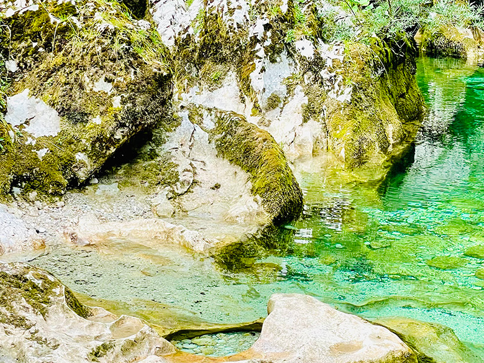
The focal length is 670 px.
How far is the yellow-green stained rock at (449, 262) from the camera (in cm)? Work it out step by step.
Edge pixels: (426, 261), (467, 261)
Real size: about 38.7 cm
Size in the image = 467 - 426 = 41 px
Depth = focal length * real size / size in the image = 670 * 38.7 / 41 = 632.4 cm
